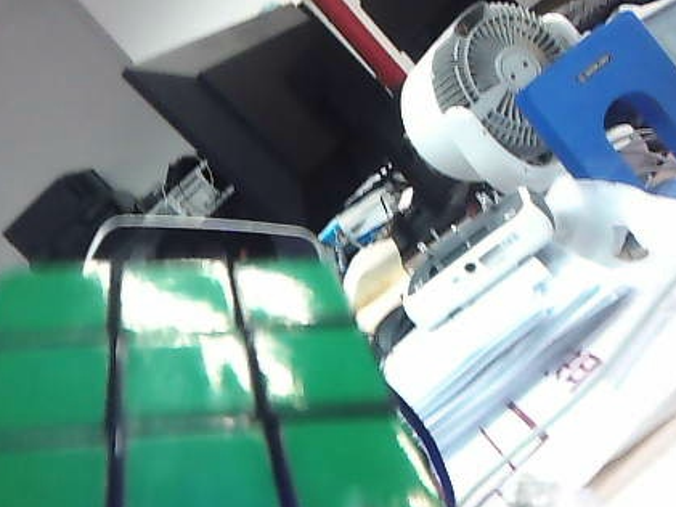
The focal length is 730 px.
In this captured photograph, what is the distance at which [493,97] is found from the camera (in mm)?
887

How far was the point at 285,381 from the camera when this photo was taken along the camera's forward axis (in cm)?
10.1

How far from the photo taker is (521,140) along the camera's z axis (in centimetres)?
89.3

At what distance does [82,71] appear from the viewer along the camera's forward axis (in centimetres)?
343.0

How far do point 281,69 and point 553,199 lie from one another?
592 mm

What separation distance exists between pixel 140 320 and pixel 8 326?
0.018 m

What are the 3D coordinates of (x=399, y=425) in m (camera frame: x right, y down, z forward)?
(0.008, 0.023, 0.098)

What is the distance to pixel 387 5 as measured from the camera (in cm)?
168.9

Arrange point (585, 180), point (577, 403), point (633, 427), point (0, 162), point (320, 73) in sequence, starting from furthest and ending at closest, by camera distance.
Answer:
point (0, 162) → point (320, 73) → point (585, 180) → point (577, 403) → point (633, 427)

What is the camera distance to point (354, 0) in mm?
3431

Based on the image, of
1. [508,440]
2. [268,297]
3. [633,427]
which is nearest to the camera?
[268,297]

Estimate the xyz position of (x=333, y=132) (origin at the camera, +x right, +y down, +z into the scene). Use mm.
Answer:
(-8, -207, 1236)

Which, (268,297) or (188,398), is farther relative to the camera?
(268,297)

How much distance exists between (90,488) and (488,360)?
578 mm

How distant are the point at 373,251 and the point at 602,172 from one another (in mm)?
475

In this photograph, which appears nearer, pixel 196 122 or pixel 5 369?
pixel 5 369

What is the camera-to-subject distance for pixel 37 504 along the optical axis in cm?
7.9

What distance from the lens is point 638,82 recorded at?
0.737m

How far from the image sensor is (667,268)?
0.596 m

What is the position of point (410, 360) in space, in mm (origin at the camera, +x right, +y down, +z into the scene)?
(71, 105, 728)

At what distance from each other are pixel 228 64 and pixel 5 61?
275.8cm

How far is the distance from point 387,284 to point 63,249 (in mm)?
2497

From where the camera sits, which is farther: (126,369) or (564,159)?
(564,159)
